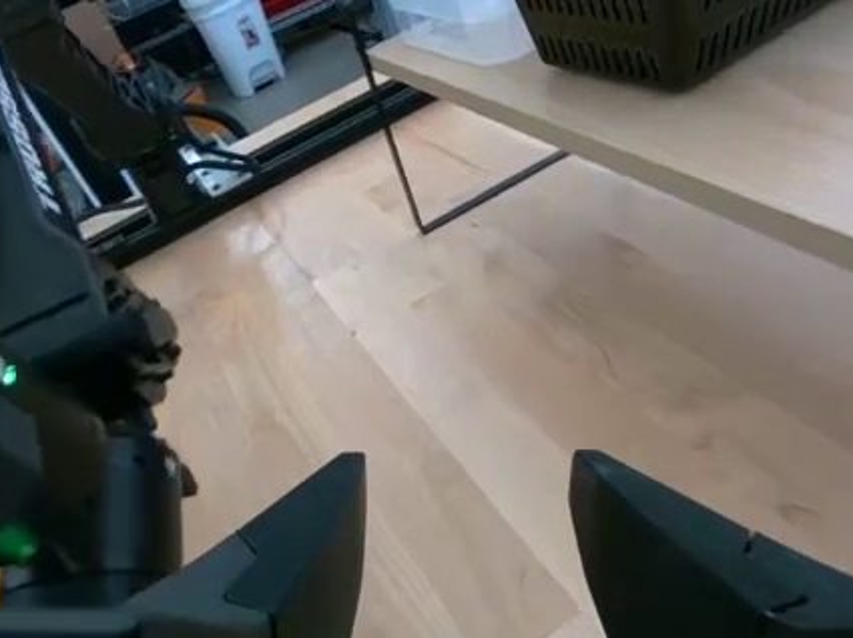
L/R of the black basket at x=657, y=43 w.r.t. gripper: right
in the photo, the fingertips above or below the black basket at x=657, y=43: below
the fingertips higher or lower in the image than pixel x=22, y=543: higher
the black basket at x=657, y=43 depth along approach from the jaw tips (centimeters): 18.1
